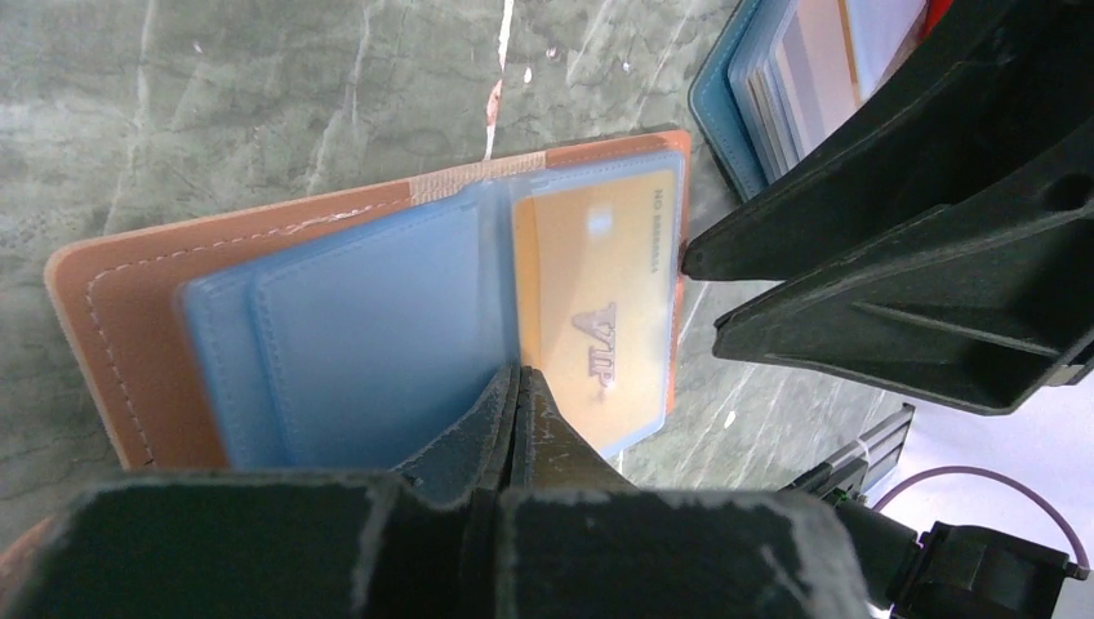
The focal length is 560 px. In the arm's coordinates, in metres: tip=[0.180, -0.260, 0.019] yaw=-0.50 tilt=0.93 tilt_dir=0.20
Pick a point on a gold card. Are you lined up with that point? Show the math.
Gold card: at (594, 232)
Where the gripper would land if lowered straight down: (501, 368)
Gap right in the image ≈ 0.021 m
Gap up in the image ≈ 0.037 m
Image right, in the arm's axes = (cos(yaw), sin(yaw)) = (cos(-0.50), sin(-0.50)) = (0.878, -0.479)
Image up, in the arm's axes = (-sin(yaw), cos(yaw)) = (0.479, 0.878)
Move = gap right * image right + gap up * image up = 0.021 * (0.878, -0.479) + 0.037 * (0.479, 0.878) = (0.036, 0.022) m
New position = tip + move = (0.180, -0.260) + (0.036, 0.022) = (0.216, -0.238) m
Distance to move = sqrt(0.036^2 + 0.022^2) = 0.042 m
Lined up (within 0.02 m)? 0.042 >= 0.02, so no
